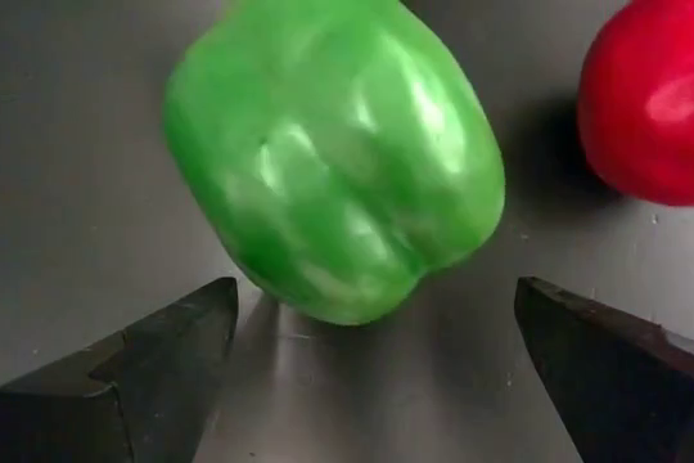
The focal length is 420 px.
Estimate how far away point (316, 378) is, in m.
0.139
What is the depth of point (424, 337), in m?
0.143
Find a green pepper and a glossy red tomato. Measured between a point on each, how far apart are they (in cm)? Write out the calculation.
Green pepper: pixel (330, 140), depth ≈ 7.7 cm
Glossy red tomato: pixel (671, 77), depth ≈ 10.4 cm
Difference across the image ≈ 8.7 cm
Depth difference = 10.4 − 7.7 = 2.7 cm
Total distance = √(difference across the image² + depth difference²) = √(8.7² + 2.7²) = 9.1 cm
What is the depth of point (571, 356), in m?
0.085
